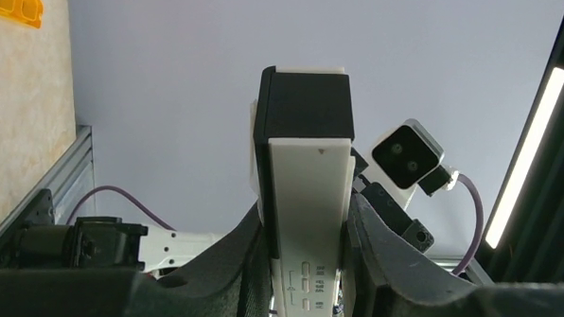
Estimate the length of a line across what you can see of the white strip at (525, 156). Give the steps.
Actual span ≈ 118.6 cm
Edge pixels: (489, 245), (561, 69)
Span in pixels = √((561 − 489)² + (245 − 69)²) = 190 px
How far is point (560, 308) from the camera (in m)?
0.034
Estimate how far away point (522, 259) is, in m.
2.482
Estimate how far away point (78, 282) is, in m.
0.034
